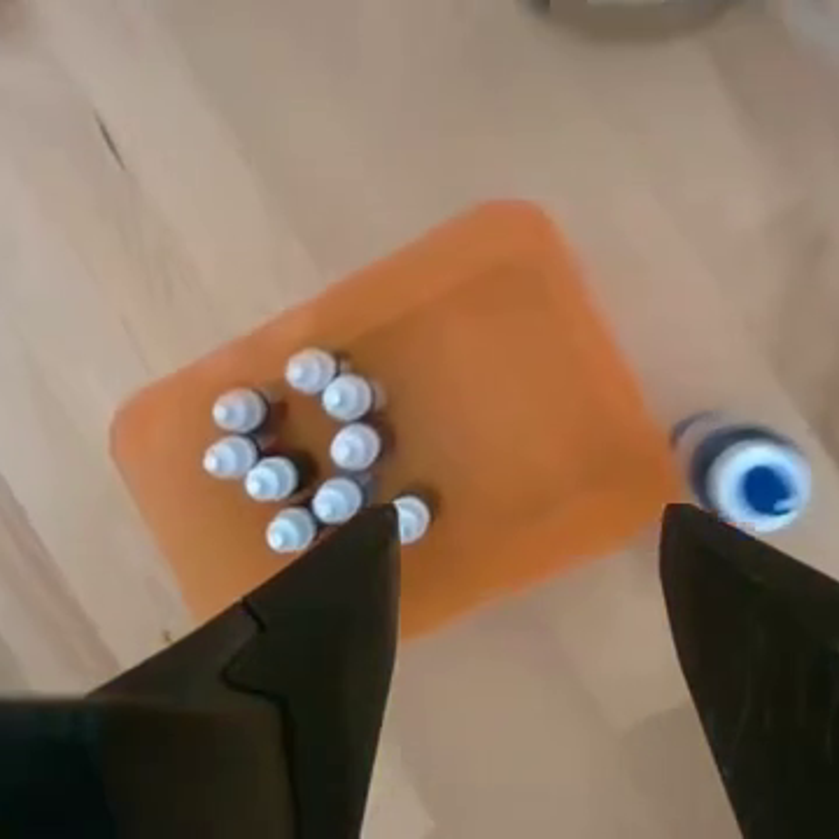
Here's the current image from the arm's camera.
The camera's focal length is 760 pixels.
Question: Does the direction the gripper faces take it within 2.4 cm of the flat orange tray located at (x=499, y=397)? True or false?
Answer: false

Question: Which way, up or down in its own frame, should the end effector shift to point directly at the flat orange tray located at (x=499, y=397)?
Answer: down

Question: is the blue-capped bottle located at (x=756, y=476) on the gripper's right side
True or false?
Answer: true

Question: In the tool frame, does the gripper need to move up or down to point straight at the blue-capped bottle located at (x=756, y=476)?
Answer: down

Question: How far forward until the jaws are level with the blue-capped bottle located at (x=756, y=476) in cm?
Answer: 11.2

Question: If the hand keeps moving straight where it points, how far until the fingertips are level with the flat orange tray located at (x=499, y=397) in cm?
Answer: 21.8

